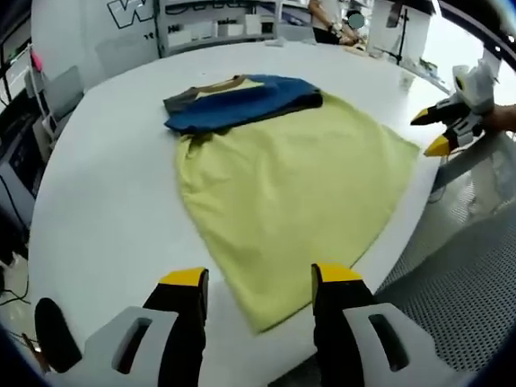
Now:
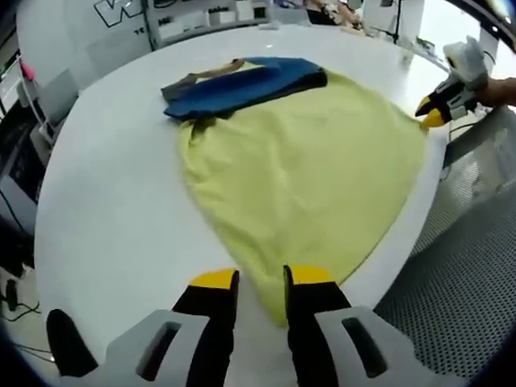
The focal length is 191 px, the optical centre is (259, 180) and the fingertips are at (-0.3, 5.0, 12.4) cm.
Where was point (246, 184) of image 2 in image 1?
[236, 198]
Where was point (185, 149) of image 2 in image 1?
[182, 161]
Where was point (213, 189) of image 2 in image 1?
[205, 200]
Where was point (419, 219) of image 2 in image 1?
[404, 237]
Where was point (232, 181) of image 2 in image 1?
[224, 194]
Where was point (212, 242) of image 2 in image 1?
[201, 250]
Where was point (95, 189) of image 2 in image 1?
[93, 189]
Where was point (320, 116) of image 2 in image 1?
[313, 136]
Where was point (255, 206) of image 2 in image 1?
[243, 219]
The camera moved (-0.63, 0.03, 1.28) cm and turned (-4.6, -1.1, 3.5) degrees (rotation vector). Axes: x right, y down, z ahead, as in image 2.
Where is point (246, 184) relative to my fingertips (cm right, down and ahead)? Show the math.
Same point in image 1: (236, 198)
Lens distortion: small
Without the rotation = (236, 198) rotated by (4.6, 1.1, -3.5) degrees = (240, 184)
Parallax in x = 240 - 246 = -6 px, too small to triangulate
Depth by eye ≈ 17.5 cm
Right of the camera = (x - centre x) · depth / focal length = (246 - 259) · 17.5 / 191 = -1.2 cm
Down from the camera = (y - centre y) · depth / focal length = (184 - 180) · 17.5 / 191 = 0.4 cm
Offset = (right, down, depth) - fingertips = (-1.2, 0.4, 17.5) - (-0.3, 5.0, 12.4) = (-0.9, -4.6, 5.1) cm
Between the fingers? no
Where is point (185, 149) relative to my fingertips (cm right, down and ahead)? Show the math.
Same point in image 1: (182, 161)
Lens distortion: small
Without the rotation = (182, 161) rotated by (4.6, 1.1, -3.5) degrees = (184, 150)
Parallax in x = 184 - 185 = -1 px, too small to triangulate
Depth by eye ≈ 19.8 cm
Right of the camera ≈ -8.2 cm
Down from the camera ≈ -3.4 cm
Offset = (right, down, depth) - fingertips = (-8.2, -3.4, 19.8) - (-0.3, 5.0, 12.4) = (-7.9, -8.4, 7.4) cm
Between the fingers? no
